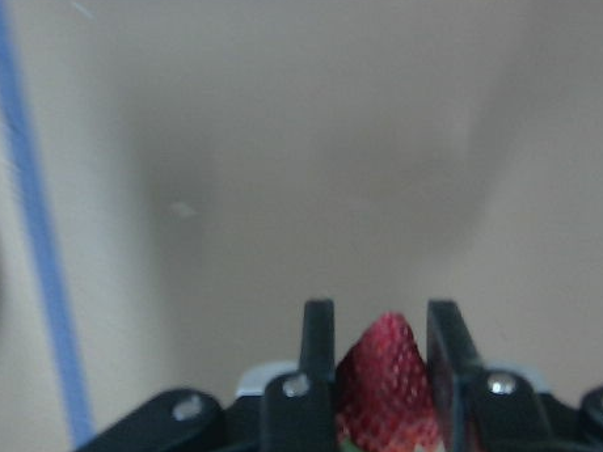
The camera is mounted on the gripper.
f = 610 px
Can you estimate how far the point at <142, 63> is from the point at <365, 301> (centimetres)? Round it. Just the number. 10
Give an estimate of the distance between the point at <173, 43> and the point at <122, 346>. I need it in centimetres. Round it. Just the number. 11
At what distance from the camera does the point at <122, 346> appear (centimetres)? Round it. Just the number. 22
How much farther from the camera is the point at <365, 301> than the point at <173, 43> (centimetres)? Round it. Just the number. 3
